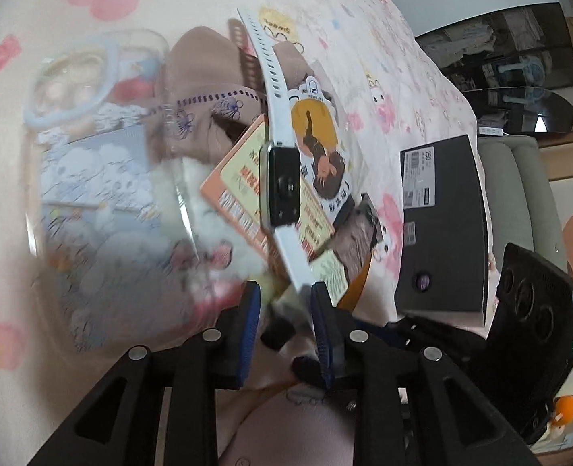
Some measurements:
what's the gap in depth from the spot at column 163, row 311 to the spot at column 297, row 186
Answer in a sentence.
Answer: Along the depth axis, the spot at column 297, row 186 lies beyond the spot at column 163, row 311 by 3.8 centimeters.
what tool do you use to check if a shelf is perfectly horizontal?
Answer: a spirit level
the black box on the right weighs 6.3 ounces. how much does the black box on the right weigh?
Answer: it weighs 6.3 ounces.
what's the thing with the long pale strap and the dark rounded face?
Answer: it's a watch that looks like a smartwatch.
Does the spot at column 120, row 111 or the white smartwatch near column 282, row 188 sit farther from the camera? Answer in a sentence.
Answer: Of the spot at column 120, row 111 and the white smartwatch near column 282, row 188, the one with the larger depth is the white smartwatch near column 282, row 188.
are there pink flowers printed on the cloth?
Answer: yes, the cloth has pink flowers on it.
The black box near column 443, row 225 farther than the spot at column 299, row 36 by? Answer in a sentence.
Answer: The range offset of the black box near column 443, row 225 beyond the spot at column 299, row 36 is 7.8 centimeters.
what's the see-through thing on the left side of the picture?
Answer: a clear plastic container
